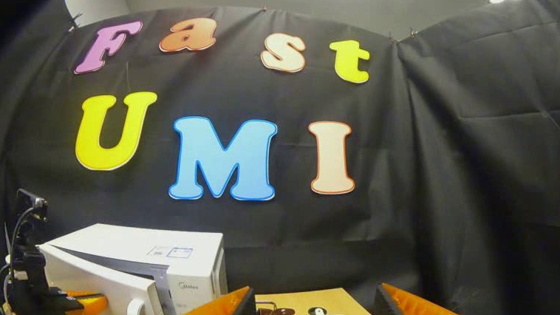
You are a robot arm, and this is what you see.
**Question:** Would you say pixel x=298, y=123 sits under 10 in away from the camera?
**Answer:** No.

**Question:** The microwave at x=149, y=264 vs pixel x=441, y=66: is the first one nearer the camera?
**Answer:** Yes.

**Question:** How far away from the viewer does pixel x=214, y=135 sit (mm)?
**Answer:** Somewhere near 763 mm.

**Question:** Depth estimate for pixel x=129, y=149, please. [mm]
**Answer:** Maybe 682 mm.

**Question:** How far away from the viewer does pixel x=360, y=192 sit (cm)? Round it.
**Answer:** The depth is 82 cm.

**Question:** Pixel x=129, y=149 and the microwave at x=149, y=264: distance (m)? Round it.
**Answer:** It comes to 0.51 m.

